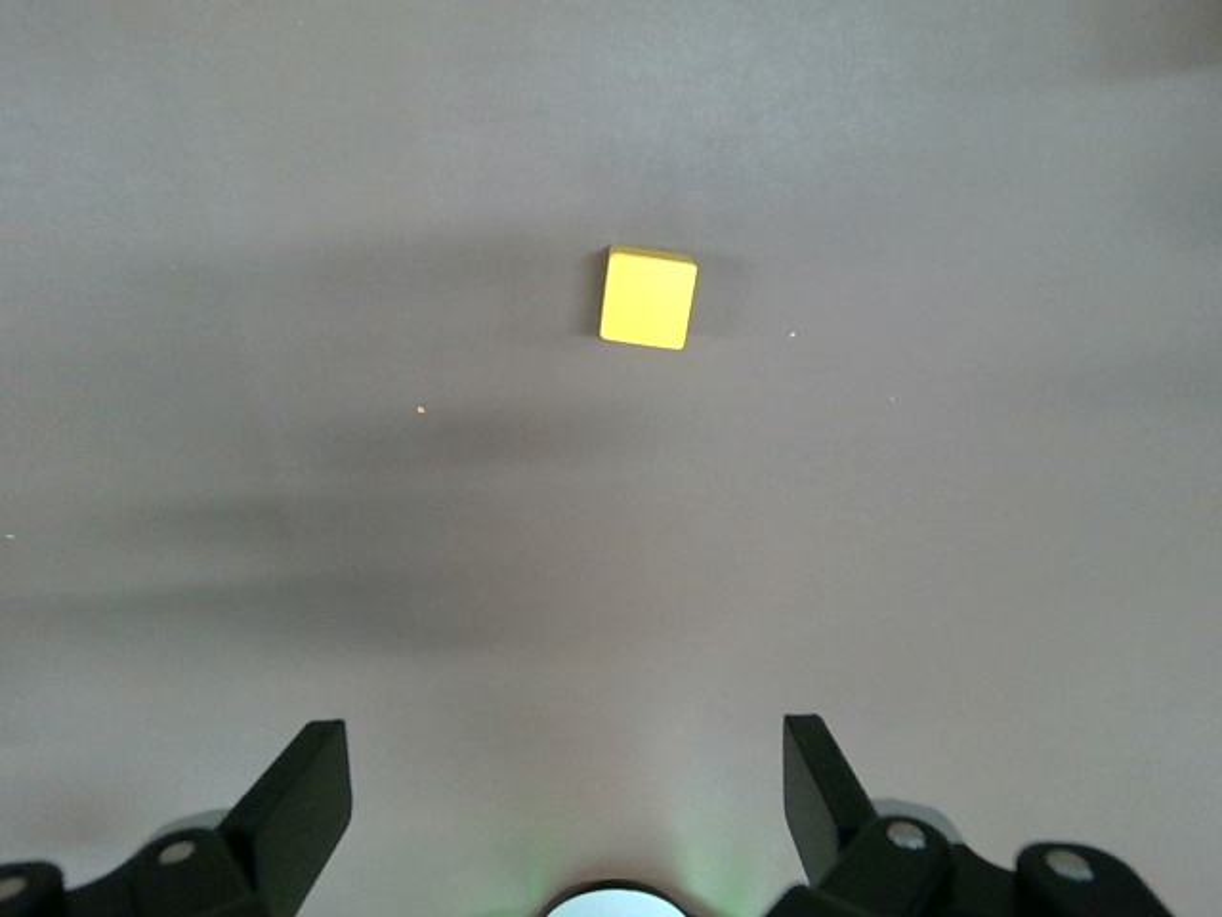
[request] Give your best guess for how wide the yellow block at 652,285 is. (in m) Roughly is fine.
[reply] 0.05 meters
